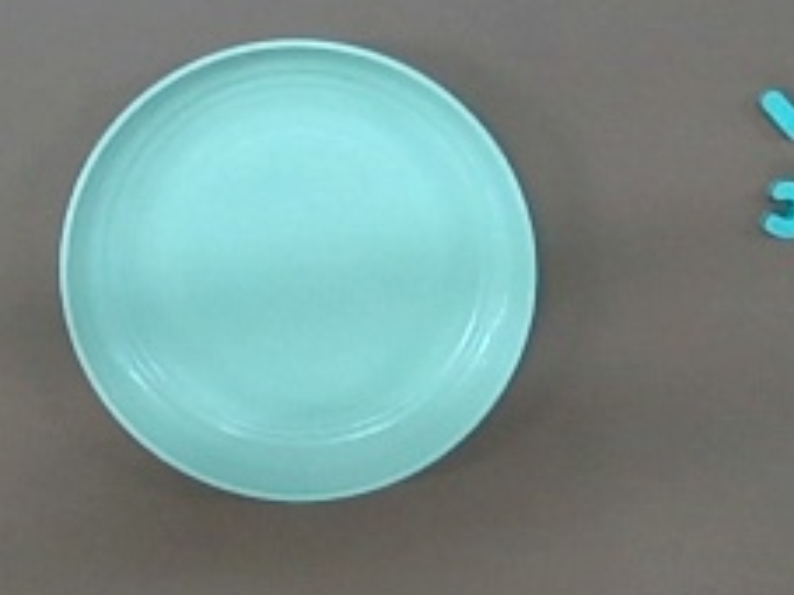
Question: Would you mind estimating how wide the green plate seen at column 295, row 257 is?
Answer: It measures about 19.7 centimeters.

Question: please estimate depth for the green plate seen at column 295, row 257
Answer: It's roughly 58.5 centimeters from the lens.

